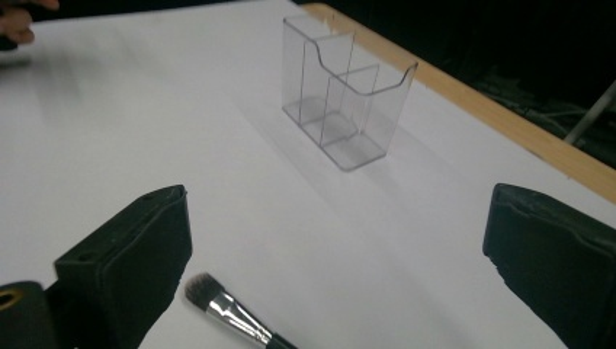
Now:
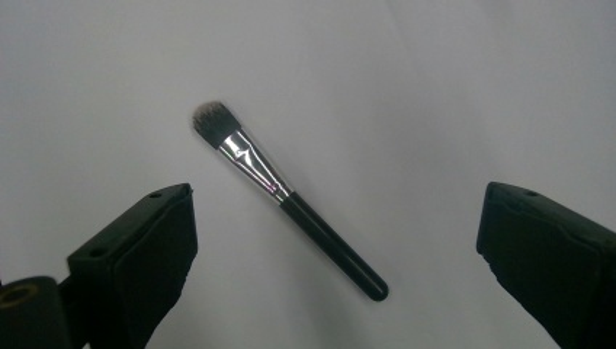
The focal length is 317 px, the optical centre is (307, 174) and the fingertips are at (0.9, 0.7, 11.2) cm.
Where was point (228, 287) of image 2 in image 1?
out of view
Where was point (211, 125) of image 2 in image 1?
[200, 291]
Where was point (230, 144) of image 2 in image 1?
[216, 303]
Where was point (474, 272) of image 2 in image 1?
out of view
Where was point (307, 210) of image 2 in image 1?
[291, 345]
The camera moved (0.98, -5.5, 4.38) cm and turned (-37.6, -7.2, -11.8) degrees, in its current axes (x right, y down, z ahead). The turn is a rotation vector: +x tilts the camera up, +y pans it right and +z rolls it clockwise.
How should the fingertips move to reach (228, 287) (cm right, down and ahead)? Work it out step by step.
In image 1: out of view, so can't triangulate
Estimated depth ≈ 17.4 cm
Right of the camera = (x − centre x) × depth / focal length = (228 − 307) × 17.4 / 317 = -4.3 cm
Down from the camera = (y − centre y) × depth / focal length = (287 − 174) × 17.4 / 317 = 6.2 cm
Offset = (right, down, depth) − fingertips = (-4.3, 6.2, 17.4) − (0.9, 0.7, 11.2) = (-5.2, 5.5, 6.2) cm
Between the fingers? no
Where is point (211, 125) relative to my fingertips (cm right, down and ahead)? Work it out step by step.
In image 1: (200, 291)
Lens distortion: small
Without the rotation = (200, 291) rotated by (37.6, 7.2, 11.8) degrees = (245, 56)
Disparity in y = 56 − 125 = -69 px
Pixels from centre = 56 − 174 = -118 px
Depth = (focal length × move down − pixels from centre × move ahead) / disparity = (317 × (-5.5) − (-118) × 4.38) / (-69) = (-1743.5 − (-516.84)) / (-69) = -1226.66 / (-69) = 17.8 cm
Right of the camera = (x − centre x) × depth / focal length = (211 − 307) × 17.8 / 317 = -5.4 cm
Down from the camera = (y − centre y) × depth / focal length = (125 − 174) × 17.8 / 317 = -2.8 cm
Offset = (right, down, depth) − fingertips = (-5.4, -2.8, 17.8) − (0.9, 0.7, 11.2) = (-6.3, -3.5, 6.6) cm
Between the fingers? no
